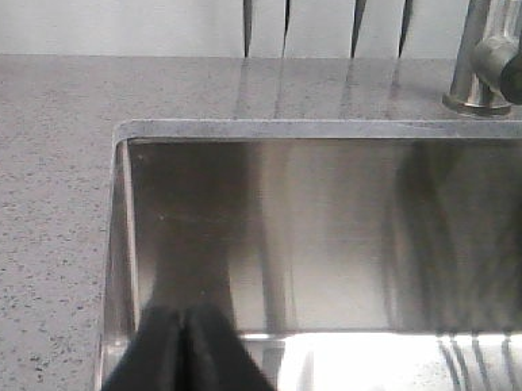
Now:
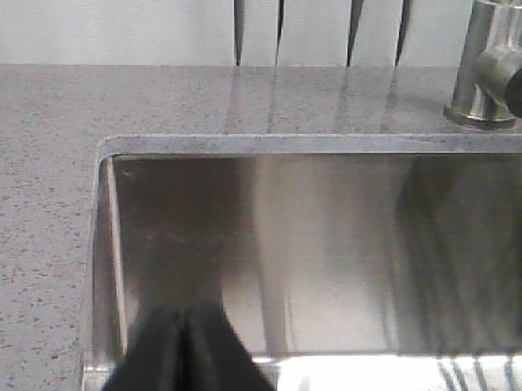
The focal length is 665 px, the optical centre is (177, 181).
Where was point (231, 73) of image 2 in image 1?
[241, 64]
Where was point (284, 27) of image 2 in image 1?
[291, 21]
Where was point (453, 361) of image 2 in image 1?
[452, 339]
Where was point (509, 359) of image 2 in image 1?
[506, 337]
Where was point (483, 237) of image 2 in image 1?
[480, 219]
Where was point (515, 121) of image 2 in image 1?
[511, 107]
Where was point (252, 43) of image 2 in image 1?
[260, 36]
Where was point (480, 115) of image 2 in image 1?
[477, 102]
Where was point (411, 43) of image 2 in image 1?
[414, 36]
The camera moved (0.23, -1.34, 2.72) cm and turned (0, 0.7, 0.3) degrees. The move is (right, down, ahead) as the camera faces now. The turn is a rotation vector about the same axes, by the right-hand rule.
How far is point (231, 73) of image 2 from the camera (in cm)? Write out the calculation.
Match in image 1: (241, 64)
Lens distortion: small
With the camera's turn undone = (241, 64) rotated by (0, -0.7, -0.3) degrees = (232, 64)
Parallax in y = 64 - 73 = -9 px, too small to triangulate
Depth by eye ≈ 59.3 cm
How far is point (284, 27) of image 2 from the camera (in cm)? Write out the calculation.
Match in image 1: (291, 21)
Lens distortion: small
With the camera's turn undone = (291, 21) rotated by (0, -0.7, -0.3) degrees = (282, 21)
Parallax in y = 21 - 27 = -6 px, too small to triangulate
Depth by eye ≈ 60.1 cm
